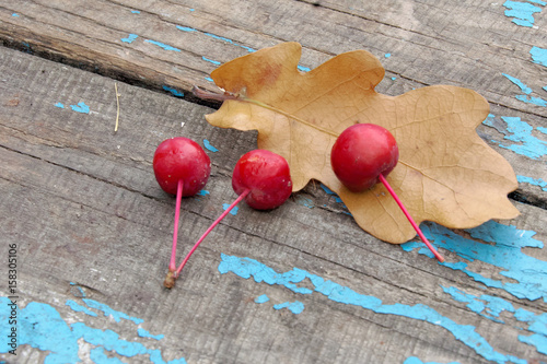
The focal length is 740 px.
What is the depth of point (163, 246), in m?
0.209
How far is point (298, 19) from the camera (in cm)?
26.2
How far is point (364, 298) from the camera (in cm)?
20.1
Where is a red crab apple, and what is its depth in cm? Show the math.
Position in the image: (179, 179)
Edges: (171, 286), (183, 138)
Span in the image = √((183 - 171)² + (286 - 138)²) = 148 px
Actual span ≈ 4.2 cm
Distance from the camera = focal length · actual span / span in the image = 740 · 4.2 / 148 = 21.0 cm
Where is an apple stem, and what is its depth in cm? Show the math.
Position in the image: (175, 234)
Edges: (169, 288), (181, 179)
Span in the image = √((181 - 169)² + (288 - 179)²) = 110 px
Actual span ≈ 2.9 cm
Distance from the camera = focal length · actual span / span in the image = 740 · 2.9 / 110 = 19.5 cm
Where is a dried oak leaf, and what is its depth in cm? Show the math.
Position in the image: (348, 100)
Edges: (214, 71), (516, 211)
Span in the image = √((516 - 214)² + (211 - 71)²) = 333 px
Actual span ≈ 9.6 cm
Distance from the camera = focal length · actual span / span in the image = 740 · 9.6 / 333 = 21.3 cm
